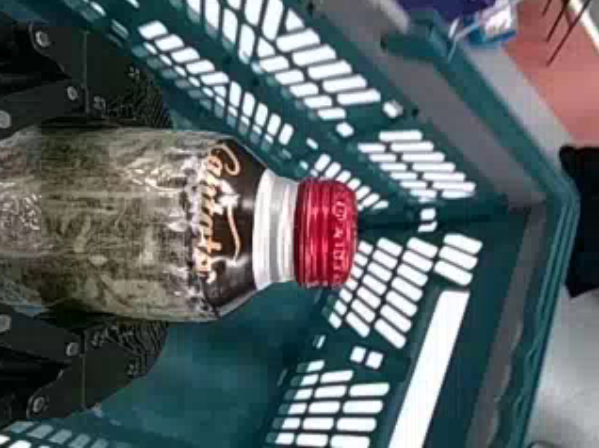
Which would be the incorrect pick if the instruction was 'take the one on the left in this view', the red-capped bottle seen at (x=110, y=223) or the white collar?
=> The white collar
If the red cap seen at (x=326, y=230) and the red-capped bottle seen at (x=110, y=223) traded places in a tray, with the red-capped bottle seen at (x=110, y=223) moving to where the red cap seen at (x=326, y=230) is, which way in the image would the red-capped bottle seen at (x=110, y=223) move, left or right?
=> Right
